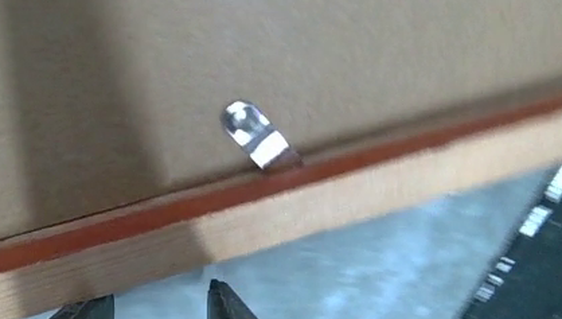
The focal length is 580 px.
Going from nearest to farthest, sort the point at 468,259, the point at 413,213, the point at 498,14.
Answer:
1. the point at 498,14
2. the point at 413,213
3. the point at 468,259

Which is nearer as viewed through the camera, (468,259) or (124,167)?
(124,167)

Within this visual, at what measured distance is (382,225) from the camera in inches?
6.67

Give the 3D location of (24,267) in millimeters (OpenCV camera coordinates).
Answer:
(-54, 23, 115)

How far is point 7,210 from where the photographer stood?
0.116 meters

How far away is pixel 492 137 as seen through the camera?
0.146 m

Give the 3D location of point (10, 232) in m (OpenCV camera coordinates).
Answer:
(-0.059, 0.015, 0.118)

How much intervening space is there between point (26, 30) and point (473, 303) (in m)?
0.171

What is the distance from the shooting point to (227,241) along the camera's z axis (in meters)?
0.133

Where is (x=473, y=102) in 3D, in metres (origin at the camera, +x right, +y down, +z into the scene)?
(0.043, -0.012, 0.145)

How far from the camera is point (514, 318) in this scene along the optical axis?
22.1cm

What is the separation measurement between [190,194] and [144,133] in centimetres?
1.9

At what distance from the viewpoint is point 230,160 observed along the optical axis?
12.9cm

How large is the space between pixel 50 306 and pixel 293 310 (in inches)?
3.10

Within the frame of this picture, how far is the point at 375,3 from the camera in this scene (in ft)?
0.408

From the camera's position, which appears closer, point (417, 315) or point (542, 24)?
point (542, 24)

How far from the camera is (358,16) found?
124 millimetres

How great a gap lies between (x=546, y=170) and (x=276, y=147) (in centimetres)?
9.3

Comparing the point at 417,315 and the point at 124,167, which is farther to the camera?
the point at 417,315

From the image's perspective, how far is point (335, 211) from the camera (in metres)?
0.140

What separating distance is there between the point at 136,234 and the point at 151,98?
2.9 centimetres

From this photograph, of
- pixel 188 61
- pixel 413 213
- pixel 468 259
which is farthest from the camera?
pixel 468 259
